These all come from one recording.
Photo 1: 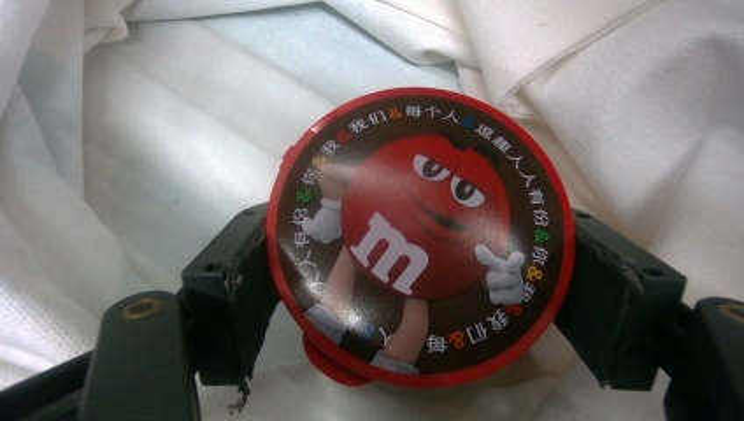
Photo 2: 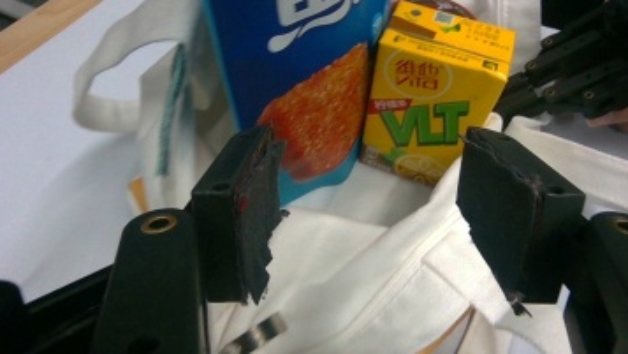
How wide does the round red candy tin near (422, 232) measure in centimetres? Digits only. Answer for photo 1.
6.6

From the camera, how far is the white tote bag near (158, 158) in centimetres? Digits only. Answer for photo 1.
16.4

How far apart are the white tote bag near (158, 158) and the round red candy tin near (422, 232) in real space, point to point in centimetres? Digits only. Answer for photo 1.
13.4

